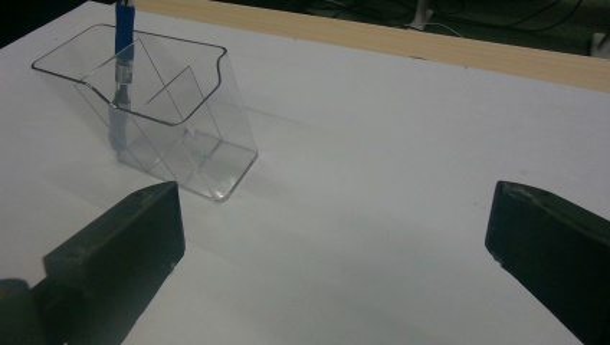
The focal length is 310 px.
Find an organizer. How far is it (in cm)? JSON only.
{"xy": [179, 135], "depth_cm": 18.7}
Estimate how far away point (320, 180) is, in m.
0.253
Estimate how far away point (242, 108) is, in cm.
23.2
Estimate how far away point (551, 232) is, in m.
0.068
